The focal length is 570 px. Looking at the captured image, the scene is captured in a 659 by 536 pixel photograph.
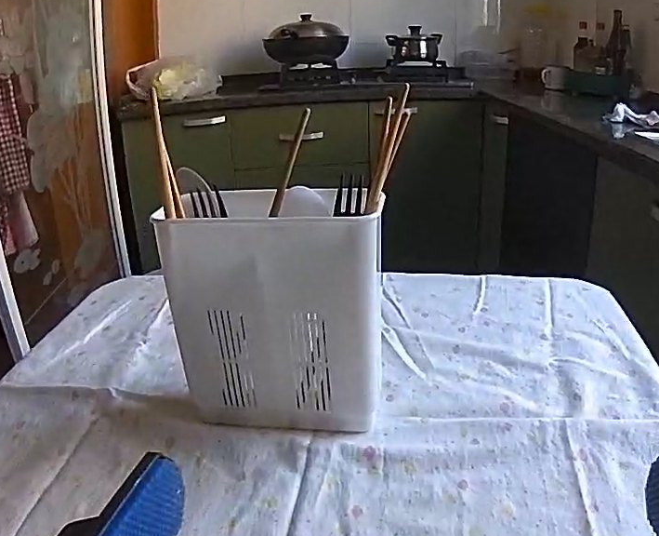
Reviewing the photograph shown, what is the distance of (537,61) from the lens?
89.47 inches

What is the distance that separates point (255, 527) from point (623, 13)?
2118mm

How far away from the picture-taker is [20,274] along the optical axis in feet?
4.15

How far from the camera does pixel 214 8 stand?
2.24 metres

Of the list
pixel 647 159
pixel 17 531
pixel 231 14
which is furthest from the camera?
pixel 231 14

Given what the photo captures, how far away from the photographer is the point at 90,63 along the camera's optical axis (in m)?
1.68

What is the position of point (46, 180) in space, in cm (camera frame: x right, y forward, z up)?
(-77.9, 141.8, 24.2)

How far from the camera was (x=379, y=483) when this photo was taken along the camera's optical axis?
0.34m

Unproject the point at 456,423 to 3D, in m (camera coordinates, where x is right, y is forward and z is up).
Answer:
(0.089, 0.387, -0.110)

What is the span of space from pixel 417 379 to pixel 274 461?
0.463ft

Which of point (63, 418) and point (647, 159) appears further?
point (647, 159)

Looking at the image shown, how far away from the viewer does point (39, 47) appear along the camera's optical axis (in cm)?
133.4

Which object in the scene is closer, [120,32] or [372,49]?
[120,32]

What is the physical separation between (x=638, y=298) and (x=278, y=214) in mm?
806

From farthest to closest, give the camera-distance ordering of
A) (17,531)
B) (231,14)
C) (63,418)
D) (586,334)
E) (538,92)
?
(231,14) > (538,92) > (586,334) > (63,418) > (17,531)

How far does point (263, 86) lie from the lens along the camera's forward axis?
2.03 m

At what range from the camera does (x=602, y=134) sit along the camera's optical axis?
1.04 m

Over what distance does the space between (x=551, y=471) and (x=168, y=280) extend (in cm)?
27.6

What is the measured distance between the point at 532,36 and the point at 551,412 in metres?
2.30

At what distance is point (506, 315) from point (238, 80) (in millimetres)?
1930

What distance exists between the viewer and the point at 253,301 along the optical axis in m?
0.35

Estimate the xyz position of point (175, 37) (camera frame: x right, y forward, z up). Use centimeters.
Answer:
(-68.8, 228.3, 99.1)

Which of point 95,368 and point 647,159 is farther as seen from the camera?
point 647,159
